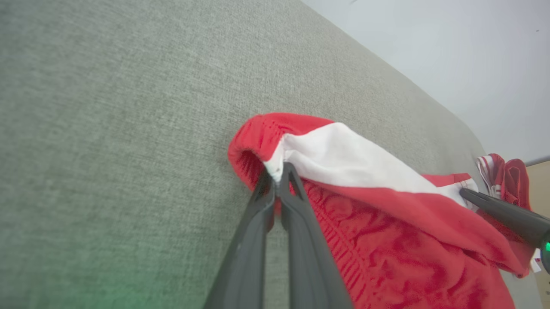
Input: How much distance separates the camera from the spot at pixel (194, 152)? Answer in centimetres.
Output: 9.9
Input: Let me know the depth of the spot at pixel (377, 49). Answer in centimetres.
Output: 47.4
Input: How far is the spot at pixel (330, 60) beyond the spot at pixel (344, 116) as seen from the camera? Answer in centimetres.
Output: 3.0
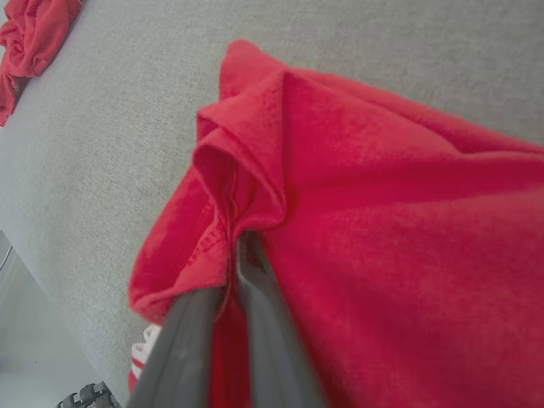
Input: How much distance separates the camera from the garment at (416, 238)? Answer in centimetres.
Output: 9.7
Input: Let me know the depth of the spot at pixel (512, 140). Answer in centimetres.
Output: 9.6
Input: How far is the spot at pixel (46, 194) beyond the spot at pixel (511, 34) as seen from the camera? Answer in centimetres.
Output: 12.7
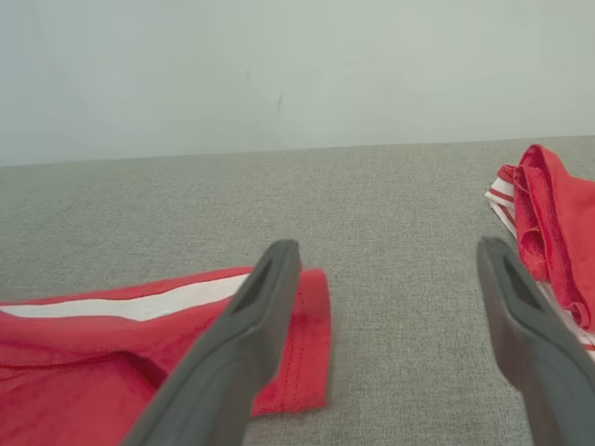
Input: How much distance separates the camera from the spot at pixel (174, 44)? Answer in centimetres.
Output: 59.1
Input: Let me know the depth of the spot at pixel (402, 322). Answer in centimetres.
Output: 23.5
Input: How far is the spot at pixel (340, 26) beyond the spot at pixel (426, 257) as seen from the camera? Answer in centimetres.
Output: 26.6
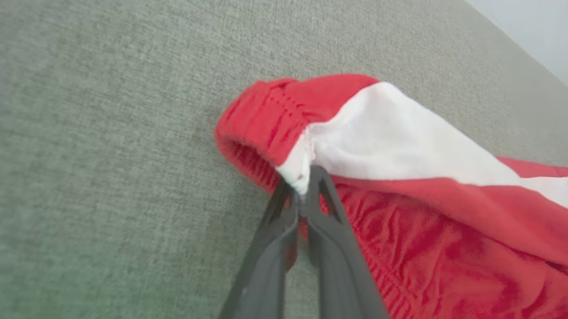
Input: How much distance separates the camera from the garment at (465, 256)? Answer in centimetres.
Output: 14.1
Input: Let me know the depth of the spot at pixel (113, 0). Answer in centimetres.
Output: 11.2
Input: How far is the spot at pixel (459, 307) beyond the spot at pixel (30, 214) as seen from the camera? Answer in centimetres.
Output: 5.3
